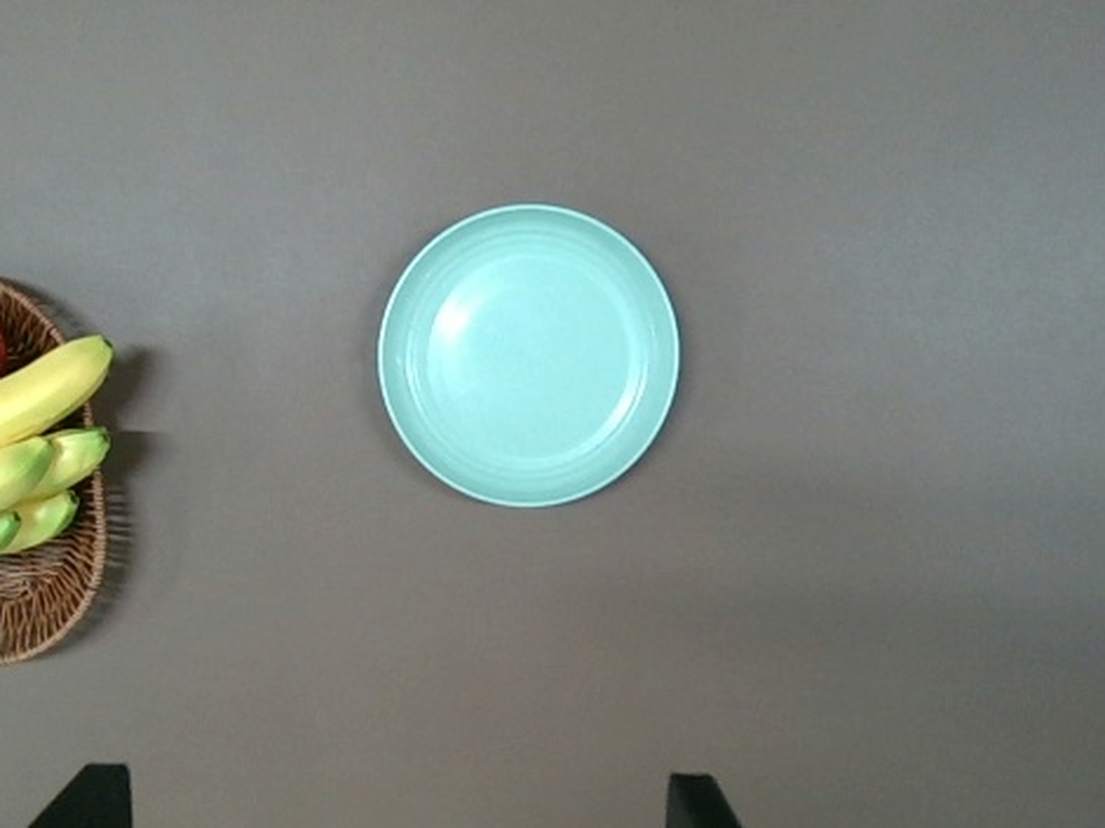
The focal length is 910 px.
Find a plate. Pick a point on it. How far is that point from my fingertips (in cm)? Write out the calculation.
Where the fingertips would meet: at (400, 825), depth ≈ 16.4 cm
Plate: at (531, 336), depth ≈ 62.0 cm
Ahead = object depth - fingertip depth = 62.0 - 16.4 = 45.6 cm
Right of the fingertips ≈ 6.0 cm
Down from the fingertips ≈ -16.1 cm
Distance = √(ahead² + right² + down²) = √(45.6² + 6.0² + (-16.1)²) = 48.7 cm
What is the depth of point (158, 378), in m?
0.642
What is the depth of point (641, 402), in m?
0.613
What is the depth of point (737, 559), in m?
0.640
